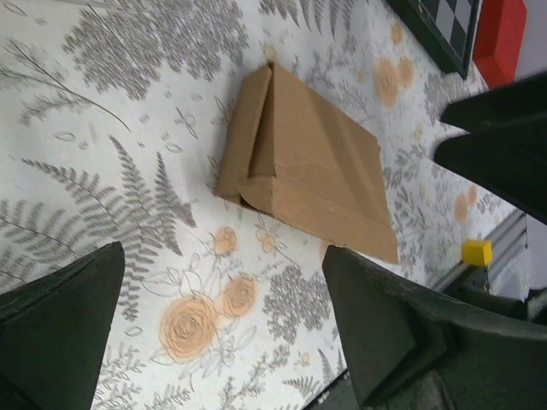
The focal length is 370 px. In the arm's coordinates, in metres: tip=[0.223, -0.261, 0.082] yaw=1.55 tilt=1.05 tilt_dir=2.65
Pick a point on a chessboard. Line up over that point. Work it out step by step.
Chessboard: at (438, 20)
Where the gripper would land: (146, 242)
Error right in the image ≈ 0.307 m
Error up in the image ≈ 0.214 m
Image right, in the arm's axes = (cos(yaw), sin(yaw)) = (cos(1.55), sin(1.55)) = (0.021, 1.000)
Image up, in the arm's axes = (-sin(yaw), cos(yaw)) = (-1.000, 0.021)
Move = error right * image right + error up * image up = 0.307 * (0.021, 1.000) + 0.214 * (-1.000, 0.021) = (-0.208, 0.311) m
New position = tip + move = (0.223, -0.261) + (-0.208, 0.311) = (0.015, 0.050) m
Distance to move = sqrt((-0.208)^2 + 0.311^2) = 0.374 m
Lined up before the move (within 0.02 m)? 0.374 >= 0.02, so no
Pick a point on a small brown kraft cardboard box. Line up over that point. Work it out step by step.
Small brown kraft cardboard box: at (300, 170)
Where the gripper would land: (146, 242)
Error right in the image ≈ 0.074 m
Error up in the image ≈ 0.042 m
Image right, in the arm's axes = (cos(yaw), sin(yaw)) = (cos(1.55), sin(1.55)) = (0.021, 1.000)
Image up, in the arm's axes = (-sin(yaw), cos(yaw)) = (-1.000, 0.021)
Move = error right * image right + error up * image up = 0.074 * (0.021, 1.000) + 0.042 * (-1.000, 0.021) = (-0.040, 0.075) m
New position = tip + move = (0.223, -0.261) + (-0.040, 0.075) = (0.183, -0.186) m
Distance to move = sqrt((-0.040)^2 + 0.075^2) = 0.085 m
Lined up before the move (within 0.02 m)? 0.085 >= 0.02, so no
